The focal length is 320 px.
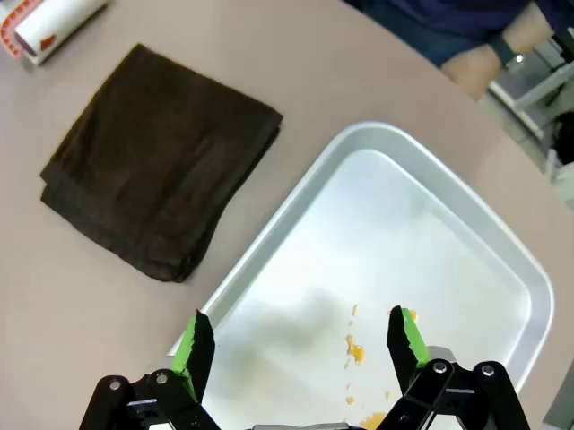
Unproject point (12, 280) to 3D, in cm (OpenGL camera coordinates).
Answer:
(-24.8, -5.4, -21.7)

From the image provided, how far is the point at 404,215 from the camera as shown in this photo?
0.274 meters

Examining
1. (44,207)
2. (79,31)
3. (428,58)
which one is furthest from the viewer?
(428,58)

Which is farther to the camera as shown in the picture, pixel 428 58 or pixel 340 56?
pixel 428 58

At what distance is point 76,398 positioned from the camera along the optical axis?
20.9cm

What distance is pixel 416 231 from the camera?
27.3 centimetres

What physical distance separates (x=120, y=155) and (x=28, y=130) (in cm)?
12.3

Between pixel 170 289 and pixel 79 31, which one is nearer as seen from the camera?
pixel 170 289

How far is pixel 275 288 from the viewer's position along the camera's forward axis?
0.811ft

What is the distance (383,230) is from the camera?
26.9cm

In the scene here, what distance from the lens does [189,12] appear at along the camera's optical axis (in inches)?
11.20

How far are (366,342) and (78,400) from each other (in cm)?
25.2

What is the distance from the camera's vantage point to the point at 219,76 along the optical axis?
275mm

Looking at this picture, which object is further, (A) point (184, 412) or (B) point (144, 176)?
(B) point (144, 176)

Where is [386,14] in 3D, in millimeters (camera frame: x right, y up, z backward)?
(135, 282, -372)

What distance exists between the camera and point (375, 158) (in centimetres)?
27.6

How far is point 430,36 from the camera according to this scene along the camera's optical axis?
37.1 cm

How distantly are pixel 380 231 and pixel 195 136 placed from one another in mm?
172

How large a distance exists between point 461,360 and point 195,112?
328 millimetres

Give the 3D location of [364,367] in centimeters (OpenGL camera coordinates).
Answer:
(6.4, -12.1, -24.7)

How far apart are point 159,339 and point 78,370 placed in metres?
0.083

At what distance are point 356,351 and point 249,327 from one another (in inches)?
3.49

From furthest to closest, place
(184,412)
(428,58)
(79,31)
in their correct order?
(428,58)
(79,31)
(184,412)
